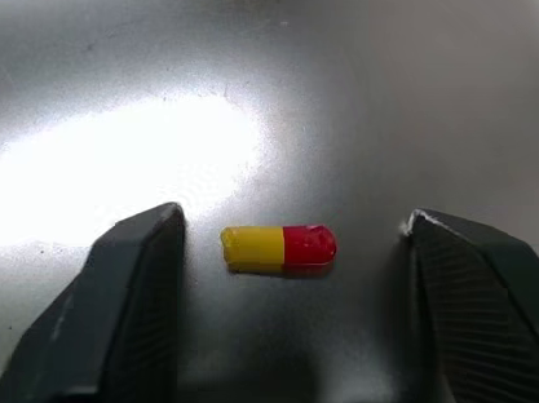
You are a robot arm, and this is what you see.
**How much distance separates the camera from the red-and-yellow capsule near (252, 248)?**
The distance between the lens and the red-and-yellow capsule near (252, 248) is 9.9 centimeters.

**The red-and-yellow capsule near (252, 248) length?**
At its longest, the red-and-yellow capsule near (252, 248) measures roughly 2.2 centimeters.

